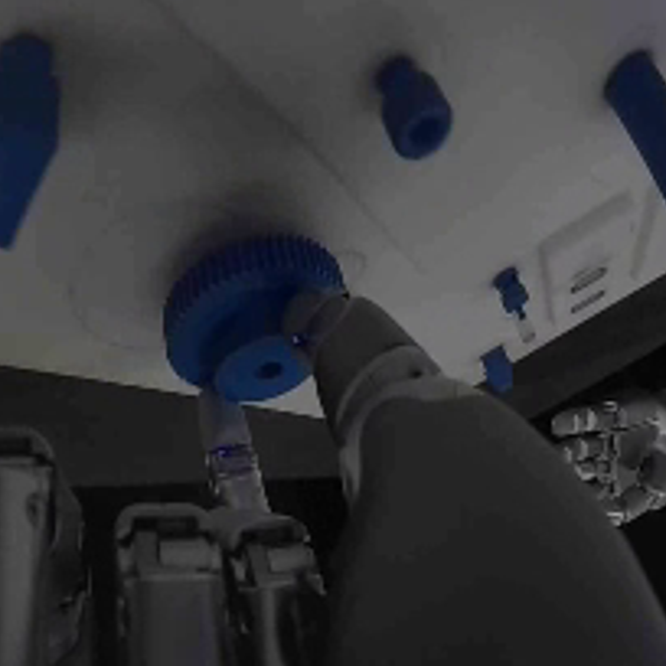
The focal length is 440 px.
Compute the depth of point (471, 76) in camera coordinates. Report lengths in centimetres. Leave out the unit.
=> 9.4
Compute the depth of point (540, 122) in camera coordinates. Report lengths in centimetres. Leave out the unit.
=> 11.2
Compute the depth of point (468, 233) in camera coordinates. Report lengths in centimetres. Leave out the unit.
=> 14.8
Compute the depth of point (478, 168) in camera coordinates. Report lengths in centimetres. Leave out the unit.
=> 12.1
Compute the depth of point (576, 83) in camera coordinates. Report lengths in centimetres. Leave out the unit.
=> 10.3
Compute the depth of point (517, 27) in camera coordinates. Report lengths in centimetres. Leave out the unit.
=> 8.6
